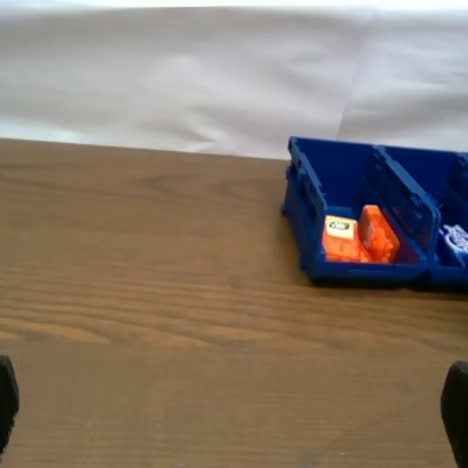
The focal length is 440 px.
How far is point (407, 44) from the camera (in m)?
0.536
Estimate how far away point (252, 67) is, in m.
0.544
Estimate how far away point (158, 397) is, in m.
0.280
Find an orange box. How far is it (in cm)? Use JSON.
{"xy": [380, 238], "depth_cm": 39.2}
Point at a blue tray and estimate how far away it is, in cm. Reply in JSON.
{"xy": [412, 187], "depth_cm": 39.8}
